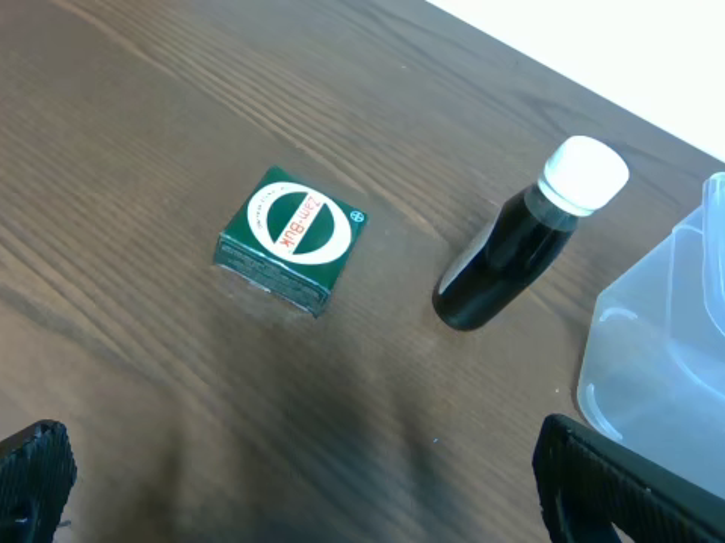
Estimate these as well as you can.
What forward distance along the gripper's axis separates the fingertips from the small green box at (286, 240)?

15.9 cm.

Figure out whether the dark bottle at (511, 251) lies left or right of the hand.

Right.

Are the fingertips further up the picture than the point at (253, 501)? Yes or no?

Yes.

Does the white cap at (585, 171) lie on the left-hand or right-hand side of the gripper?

Right.

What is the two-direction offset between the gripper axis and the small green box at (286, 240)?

0.3 cm to the left, then 2.2 cm down.

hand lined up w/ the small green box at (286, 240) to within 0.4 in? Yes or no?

No.

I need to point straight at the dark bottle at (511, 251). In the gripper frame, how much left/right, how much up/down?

10.4 cm to the right, then 2.1 cm down.

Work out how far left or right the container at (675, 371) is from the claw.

17.3 cm to the right.

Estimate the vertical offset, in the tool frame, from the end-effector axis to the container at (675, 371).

6.4 cm down.

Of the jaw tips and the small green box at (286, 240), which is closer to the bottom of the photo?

The jaw tips.

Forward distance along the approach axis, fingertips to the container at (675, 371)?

10.7 cm.

